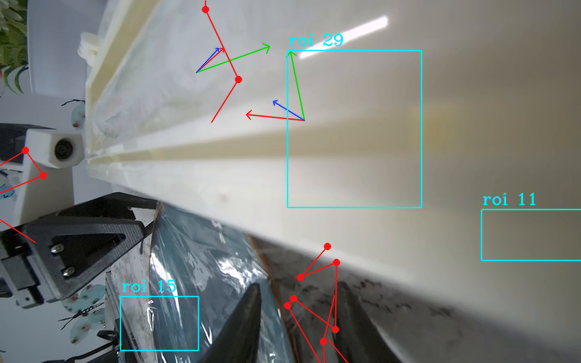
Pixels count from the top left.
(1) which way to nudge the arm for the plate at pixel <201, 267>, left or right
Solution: Left
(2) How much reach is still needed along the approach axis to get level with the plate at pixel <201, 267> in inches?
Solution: Approximately 2.2 inches
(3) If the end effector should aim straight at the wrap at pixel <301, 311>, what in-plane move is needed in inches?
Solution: Right: 0.2 inches, then down: 1.2 inches
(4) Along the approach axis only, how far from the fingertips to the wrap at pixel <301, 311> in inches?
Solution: Approximately 0.5 inches
